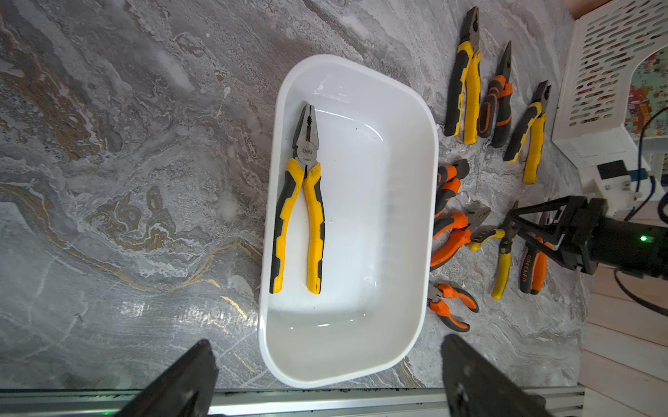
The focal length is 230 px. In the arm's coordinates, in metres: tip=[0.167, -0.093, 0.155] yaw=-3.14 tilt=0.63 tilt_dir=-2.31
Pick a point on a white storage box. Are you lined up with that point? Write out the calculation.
White storage box: pixel (332, 336)
Spot straight below the gripper: (262, 266)
Offset right in the picture ≈ 0.066 m
Offset up in the picture ≈ -0.070 m
Picture right, in the arm's axes = (cos(yaw), sin(yaw)) = (cos(-3.14), sin(-3.14)) = (-1.000, -0.002)
Picture up, in the arm's axes = (-sin(yaw), cos(yaw)) = (0.002, -1.000)
Move = offset right · picture right + offset up · picture up = 0.066 · (-1.000, -0.002) + (-0.070) · (0.002, -1.000) = (-0.066, 0.070) m
New position = tip + move = (0.167, -0.093) + (-0.066, 0.070) = (0.101, -0.023) m
Distance to move = √((-0.066)² + 0.070²) = 0.096 m
Lined up (within 0.02 m)? 0.096 ≥ 0.02, so no
